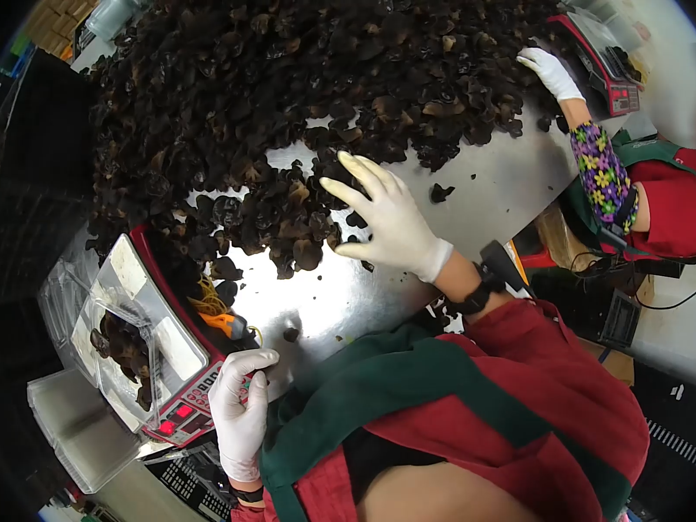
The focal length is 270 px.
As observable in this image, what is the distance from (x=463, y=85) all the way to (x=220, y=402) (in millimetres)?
500

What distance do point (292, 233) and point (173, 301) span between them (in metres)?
0.193

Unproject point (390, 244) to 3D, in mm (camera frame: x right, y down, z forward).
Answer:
(51, -20, 319)

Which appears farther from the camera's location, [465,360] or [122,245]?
[122,245]

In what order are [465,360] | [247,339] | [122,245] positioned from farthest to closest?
[247,339] > [122,245] > [465,360]

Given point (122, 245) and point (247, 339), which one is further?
point (247, 339)

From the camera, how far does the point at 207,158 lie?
0.327 metres

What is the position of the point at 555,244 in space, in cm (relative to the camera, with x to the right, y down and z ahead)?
(69.3, -5.1, 69.9)

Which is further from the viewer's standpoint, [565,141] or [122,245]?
[565,141]

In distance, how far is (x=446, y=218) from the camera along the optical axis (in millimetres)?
391

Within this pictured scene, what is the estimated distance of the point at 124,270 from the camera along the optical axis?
278 millimetres

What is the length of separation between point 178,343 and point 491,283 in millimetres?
404

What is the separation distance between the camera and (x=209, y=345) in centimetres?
30.6

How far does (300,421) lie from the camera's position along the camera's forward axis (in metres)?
0.225

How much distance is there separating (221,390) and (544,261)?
1097mm

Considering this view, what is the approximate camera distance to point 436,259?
0.316m

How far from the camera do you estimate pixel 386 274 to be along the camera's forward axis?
0.392 m

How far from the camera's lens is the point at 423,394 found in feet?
0.653

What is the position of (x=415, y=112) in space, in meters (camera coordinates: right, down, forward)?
(0.099, -0.218, 0.341)

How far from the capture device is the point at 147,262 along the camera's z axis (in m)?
0.297

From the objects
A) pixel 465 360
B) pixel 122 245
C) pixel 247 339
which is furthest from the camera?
pixel 247 339

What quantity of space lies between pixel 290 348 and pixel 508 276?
0.332 metres

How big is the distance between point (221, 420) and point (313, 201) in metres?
0.293
